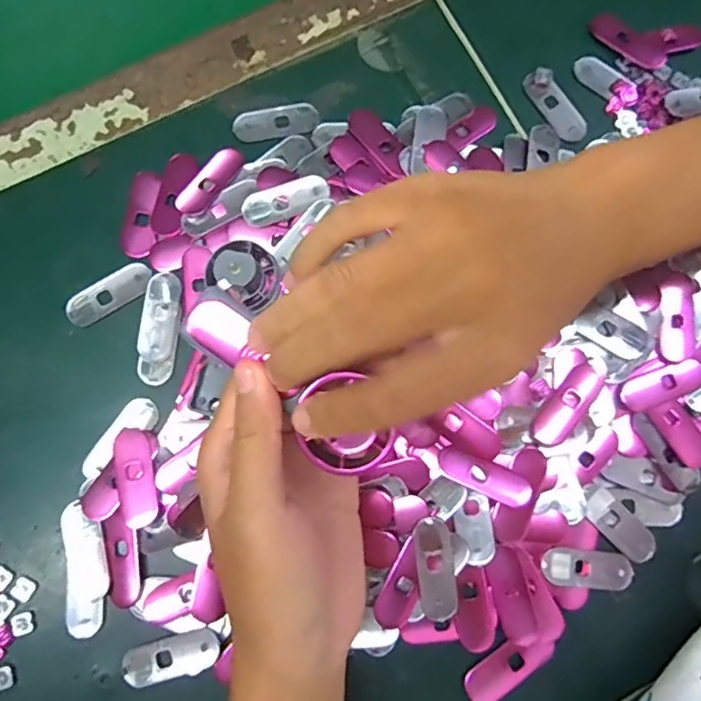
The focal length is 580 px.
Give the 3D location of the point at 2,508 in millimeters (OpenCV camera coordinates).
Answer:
(-181, 82, 302)

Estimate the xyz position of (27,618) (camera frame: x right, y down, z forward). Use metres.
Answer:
(-0.162, 0.134, 0.291)

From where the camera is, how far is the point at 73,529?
0.297 m

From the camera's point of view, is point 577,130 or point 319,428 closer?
point 319,428

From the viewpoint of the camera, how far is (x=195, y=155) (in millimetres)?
338

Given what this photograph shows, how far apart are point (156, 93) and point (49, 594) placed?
0.285 meters

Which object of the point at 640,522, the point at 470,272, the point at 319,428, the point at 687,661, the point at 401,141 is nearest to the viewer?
the point at 470,272

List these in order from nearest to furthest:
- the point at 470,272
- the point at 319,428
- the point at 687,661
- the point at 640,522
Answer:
1. the point at 470,272
2. the point at 319,428
3. the point at 687,661
4. the point at 640,522

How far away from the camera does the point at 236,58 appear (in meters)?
0.352

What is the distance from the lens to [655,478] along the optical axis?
311 millimetres

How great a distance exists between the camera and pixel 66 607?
0.958ft

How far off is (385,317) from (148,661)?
0.747ft

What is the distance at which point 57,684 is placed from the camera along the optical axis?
0.287 metres

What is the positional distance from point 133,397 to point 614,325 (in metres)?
0.262

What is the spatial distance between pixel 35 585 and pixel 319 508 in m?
0.164

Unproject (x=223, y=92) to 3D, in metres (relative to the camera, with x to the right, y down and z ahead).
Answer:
(-0.076, -0.155, 0.347)

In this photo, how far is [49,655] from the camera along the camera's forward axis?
0.289m

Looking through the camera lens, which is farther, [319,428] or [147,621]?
[147,621]

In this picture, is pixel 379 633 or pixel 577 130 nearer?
pixel 379 633

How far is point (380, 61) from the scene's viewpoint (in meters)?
0.354

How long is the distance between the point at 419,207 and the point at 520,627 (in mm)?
223

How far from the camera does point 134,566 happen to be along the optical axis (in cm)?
29.5
